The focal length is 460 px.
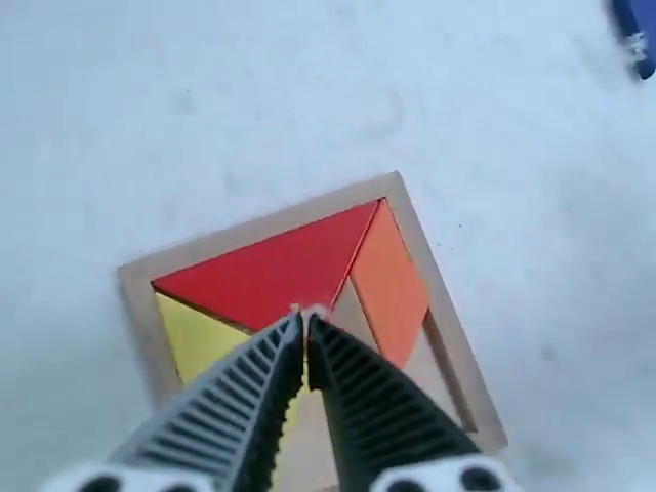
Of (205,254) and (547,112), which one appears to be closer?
(205,254)

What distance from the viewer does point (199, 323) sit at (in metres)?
0.168

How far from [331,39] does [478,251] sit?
106mm

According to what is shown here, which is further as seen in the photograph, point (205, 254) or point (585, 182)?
point (585, 182)

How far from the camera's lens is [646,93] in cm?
19.8

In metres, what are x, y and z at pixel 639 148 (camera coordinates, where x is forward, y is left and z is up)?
(0.196, -0.135, 0.039)

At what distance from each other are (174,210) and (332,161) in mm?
65

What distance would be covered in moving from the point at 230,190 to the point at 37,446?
11.6 cm

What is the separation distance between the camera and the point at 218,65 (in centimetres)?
18.9

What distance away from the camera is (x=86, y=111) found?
182mm

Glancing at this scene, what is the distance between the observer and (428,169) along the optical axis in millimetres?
190

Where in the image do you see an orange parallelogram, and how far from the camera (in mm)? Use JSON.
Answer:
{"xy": [392, 288], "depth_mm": 179}

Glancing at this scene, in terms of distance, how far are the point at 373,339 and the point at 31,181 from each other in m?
0.143

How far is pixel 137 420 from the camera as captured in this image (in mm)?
171

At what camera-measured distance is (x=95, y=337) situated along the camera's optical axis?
17.3 centimetres

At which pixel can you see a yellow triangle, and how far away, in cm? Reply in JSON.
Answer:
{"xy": [196, 332], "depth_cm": 16.8}

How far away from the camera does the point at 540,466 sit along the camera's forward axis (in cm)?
18.3

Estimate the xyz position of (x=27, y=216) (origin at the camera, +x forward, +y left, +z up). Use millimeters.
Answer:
(176, 109, 9)

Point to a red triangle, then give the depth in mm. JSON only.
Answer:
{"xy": [272, 271], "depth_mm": 174}
